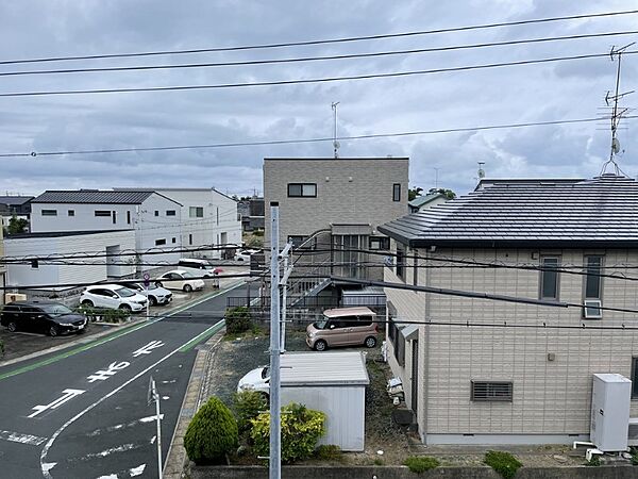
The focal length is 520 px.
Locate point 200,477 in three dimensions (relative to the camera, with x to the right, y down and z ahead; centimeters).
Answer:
(-214, 428, 938)

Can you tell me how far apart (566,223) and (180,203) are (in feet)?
121

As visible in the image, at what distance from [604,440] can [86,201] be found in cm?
3536

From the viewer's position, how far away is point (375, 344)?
734 inches

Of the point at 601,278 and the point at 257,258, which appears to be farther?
the point at 257,258

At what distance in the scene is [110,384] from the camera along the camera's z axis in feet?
49.4

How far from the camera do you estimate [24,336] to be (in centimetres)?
2045

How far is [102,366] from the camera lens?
55.5 feet

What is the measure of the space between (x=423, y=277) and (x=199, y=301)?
20.2 m

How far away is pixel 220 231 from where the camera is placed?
49094 mm

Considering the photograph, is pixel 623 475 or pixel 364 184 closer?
pixel 623 475

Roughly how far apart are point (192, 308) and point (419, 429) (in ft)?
58.1

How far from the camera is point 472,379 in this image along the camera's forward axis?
10.8 meters

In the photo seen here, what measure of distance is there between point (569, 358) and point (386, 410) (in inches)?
169

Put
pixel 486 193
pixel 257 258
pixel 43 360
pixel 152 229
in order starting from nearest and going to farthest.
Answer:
pixel 486 193 → pixel 43 360 → pixel 257 258 → pixel 152 229

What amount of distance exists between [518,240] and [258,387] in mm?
6915

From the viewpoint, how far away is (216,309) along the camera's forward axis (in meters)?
26.7

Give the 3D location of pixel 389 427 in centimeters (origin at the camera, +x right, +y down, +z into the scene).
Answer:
(157, 417, 1156)

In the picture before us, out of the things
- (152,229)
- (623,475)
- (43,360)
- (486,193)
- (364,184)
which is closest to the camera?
(623,475)

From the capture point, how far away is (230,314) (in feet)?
68.6

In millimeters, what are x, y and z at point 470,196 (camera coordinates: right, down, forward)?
(3555, -1010, 12211)

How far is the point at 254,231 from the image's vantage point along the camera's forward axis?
69562 mm
